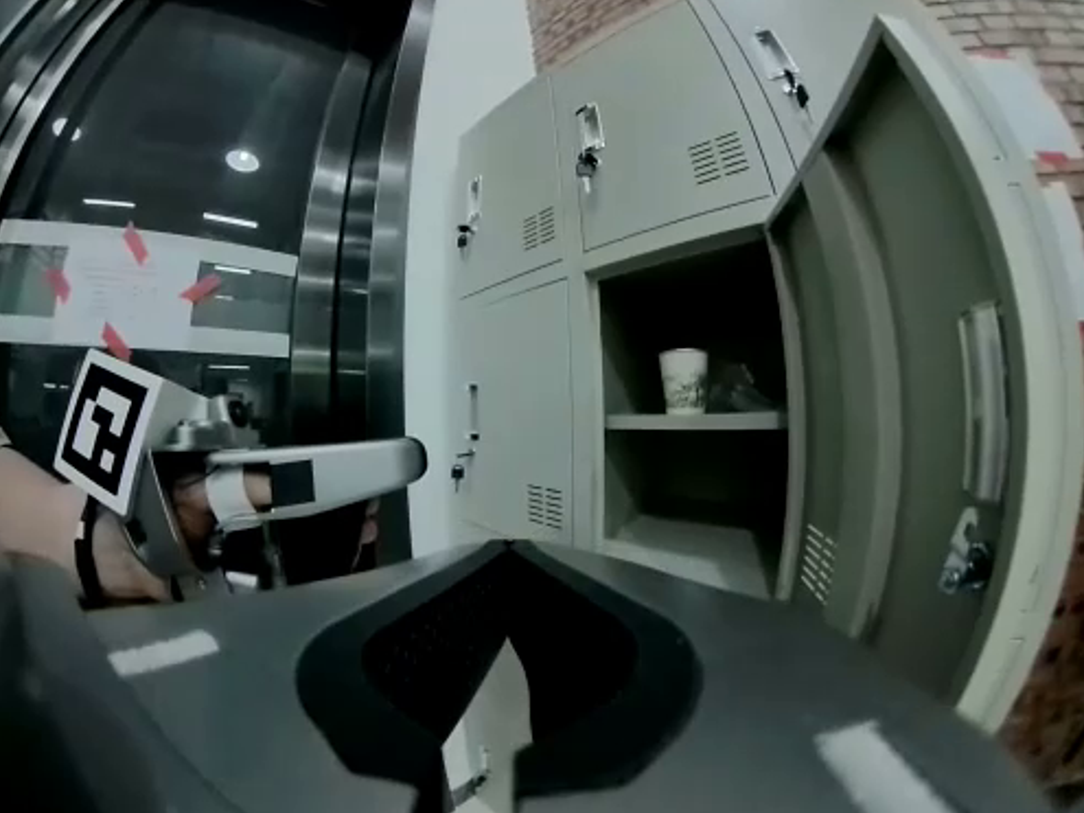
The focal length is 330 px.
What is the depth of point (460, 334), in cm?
66.0
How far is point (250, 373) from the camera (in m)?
0.582
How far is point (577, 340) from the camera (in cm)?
47.3
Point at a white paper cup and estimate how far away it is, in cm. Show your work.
Position in the image: (682, 367)
Endpoints: (683, 349), (683, 415)
Apparent size = 415 - 349 = 66 px
Real size ≈ 9.0 cm
Depth = focal length · real size / apparent size = 330 · 9.0 / 66 = 45.0 cm
